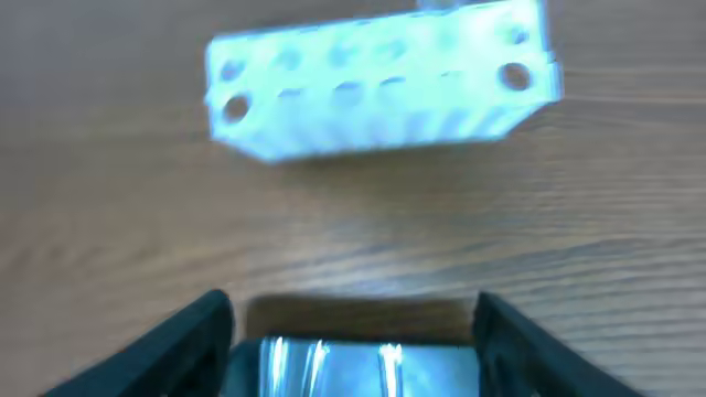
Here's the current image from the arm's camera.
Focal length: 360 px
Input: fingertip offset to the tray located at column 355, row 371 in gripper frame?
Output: Right: 0 cm; down: 16 cm; forward: 10 cm
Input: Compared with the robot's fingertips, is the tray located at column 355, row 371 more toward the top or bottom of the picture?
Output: Bottom
